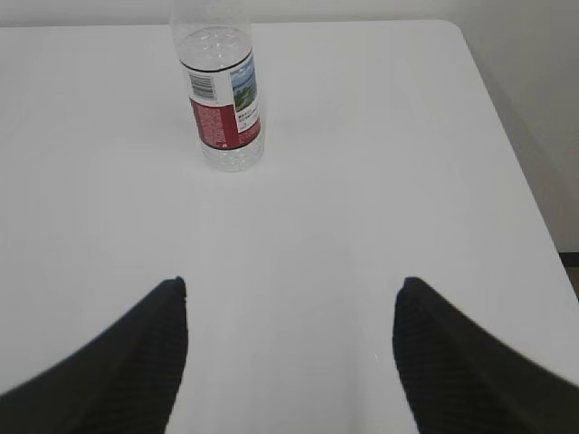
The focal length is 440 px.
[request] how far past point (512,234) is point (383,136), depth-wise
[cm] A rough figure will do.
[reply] 8
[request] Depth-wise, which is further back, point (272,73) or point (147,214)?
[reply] point (272,73)
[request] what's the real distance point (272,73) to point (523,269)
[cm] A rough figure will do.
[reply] 35
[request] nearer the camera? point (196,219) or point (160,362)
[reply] point (160,362)
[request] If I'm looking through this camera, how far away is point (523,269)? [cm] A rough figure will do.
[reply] 38
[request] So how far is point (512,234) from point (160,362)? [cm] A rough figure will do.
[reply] 38
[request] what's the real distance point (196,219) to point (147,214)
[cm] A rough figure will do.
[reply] 5
